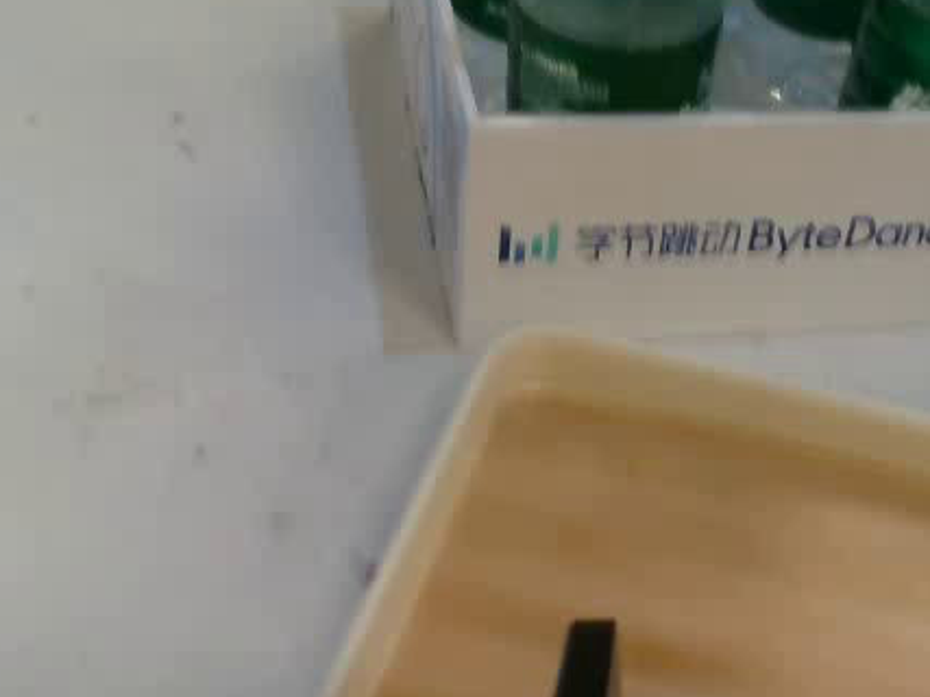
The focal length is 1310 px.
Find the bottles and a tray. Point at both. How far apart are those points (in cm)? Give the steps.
Bottles: at (617, 1), depth ≈ 34.1 cm
Tray: at (880, 600), depth ≈ 35.7 cm
Gap in the image plane ≈ 17.2 cm
Depth gap = 35.7 − 34.1 = 1.6 cm
Total distance = √(gap in the image plane² + depth gap²) = √(17.2² + 1.6²) = 17.3 cm
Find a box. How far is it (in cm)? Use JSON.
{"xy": [728, 227], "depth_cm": 39.5}
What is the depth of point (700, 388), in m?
0.396
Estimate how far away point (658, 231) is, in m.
0.390
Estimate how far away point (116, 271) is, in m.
0.410
